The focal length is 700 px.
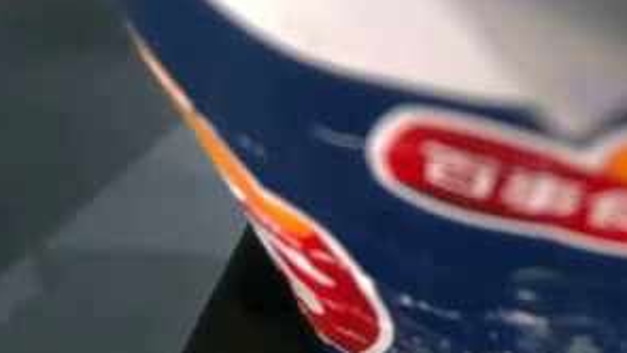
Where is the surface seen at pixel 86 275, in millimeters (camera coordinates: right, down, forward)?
(-89, 39, 291)

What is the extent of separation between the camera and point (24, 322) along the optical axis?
278 millimetres

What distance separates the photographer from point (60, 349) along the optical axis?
0.273 meters

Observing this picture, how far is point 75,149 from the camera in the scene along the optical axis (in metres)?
0.323

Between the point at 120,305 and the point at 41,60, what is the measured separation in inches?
5.32

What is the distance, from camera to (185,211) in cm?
31.1

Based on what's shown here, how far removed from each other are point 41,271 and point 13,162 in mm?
55

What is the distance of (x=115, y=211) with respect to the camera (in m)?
0.308

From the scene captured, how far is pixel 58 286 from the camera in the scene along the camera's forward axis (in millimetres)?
287

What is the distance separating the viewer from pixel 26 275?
288 mm

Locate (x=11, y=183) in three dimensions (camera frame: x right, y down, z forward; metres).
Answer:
(-0.126, 0.003, 0.310)

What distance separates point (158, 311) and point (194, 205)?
1.99 inches

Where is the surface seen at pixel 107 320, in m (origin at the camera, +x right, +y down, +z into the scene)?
(-0.078, 0.055, 0.281)

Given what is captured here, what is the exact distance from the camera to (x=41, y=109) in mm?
332

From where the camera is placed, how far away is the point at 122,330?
0.914 feet
